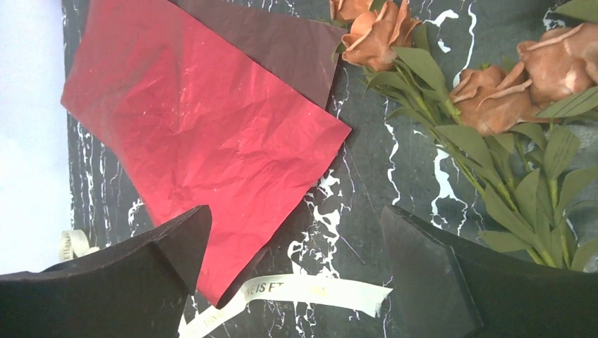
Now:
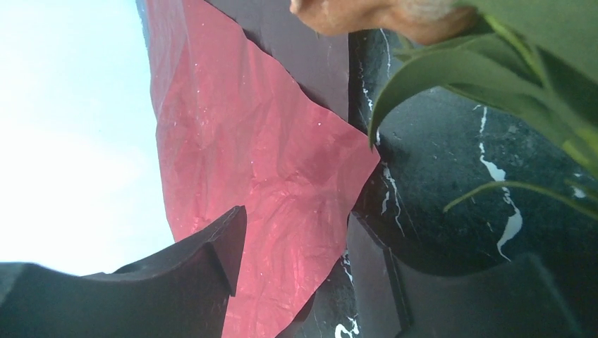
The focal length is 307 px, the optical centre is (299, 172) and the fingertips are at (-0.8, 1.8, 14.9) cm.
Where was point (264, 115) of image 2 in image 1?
[256, 111]
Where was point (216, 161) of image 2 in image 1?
[195, 143]
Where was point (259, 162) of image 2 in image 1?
[246, 141]
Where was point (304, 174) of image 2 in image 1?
[288, 146]
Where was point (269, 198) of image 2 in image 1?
[253, 164]
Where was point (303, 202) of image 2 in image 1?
[284, 163]
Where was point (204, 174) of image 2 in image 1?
[181, 152]
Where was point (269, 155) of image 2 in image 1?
[257, 136]
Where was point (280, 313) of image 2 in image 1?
[258, 238]
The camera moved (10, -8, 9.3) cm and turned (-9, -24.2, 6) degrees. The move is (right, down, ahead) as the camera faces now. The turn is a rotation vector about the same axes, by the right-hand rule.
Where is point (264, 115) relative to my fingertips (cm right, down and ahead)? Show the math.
Same point in image 1: (256, 111)
Lens distortion: small
With the camera's turn undone = (256, 111) rotated by (9, 24.2, -6) degrees = (380, 54)
Shift in x = 380 - 264 = 116 px
Pixels from centre = 380 - 299 = 81 px
Depth = (focal length * move right - pixels from centre * move ahead) / shift = (307 * 10 - 81 * 9.3) / 116 = (3070 - 753.3) / 116 = 2316.7 / 116 = 20.0 cm
Right of the camera = (x - centre x) * depth / focal length = (264 - 299) * 20.0 / 307 = -2.3 cm
Down from the camera = (y - centre y) * depth / focal length = (115 - 172) * 20.0 / 307 = -3.7 cm
Offset = (right, down, depth) - fingertips = (-2.3, -3.7, 20.0) - (-0.8, 1.8, 14.9) = (-1.5, -5.5, 5.1) cm
Between the fingers? no
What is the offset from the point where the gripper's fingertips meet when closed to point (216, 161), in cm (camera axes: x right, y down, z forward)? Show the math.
Same point in image 1: (195, 143)
Lens distortion: small
With the camera's turn undone = (195, 143) rotated by (9, 24.2, -6) degrees = (323, 100)
Shift in x = 323 - 216 = 107 px
Pixels from centre = 323 - 299 = 24 px
Depth = (focal length * move right - pixels from centre * move ahead) / shift = (307 * 10 - 24 * 9.3) / 107 = (3070 - 223.2) / 107 = 2846.8 / 107 = 26.6 cm
Right of the camera = (x - centre x) * depth / focal length = (216 - 299) * 26.6 / 307 = -7.2 cm
Down from the camera = (y - centre y) * depth / focal length = (161 - 172) * 26.6 / 307 = -1.0 cm
Offset = (right, down, depth) - fingertips = (-7.2, -1.0, 26.6) - (-0.8, 1.8, 14.9) = (-6.4, -2.8, 11.7) cm
Between the fingers? no
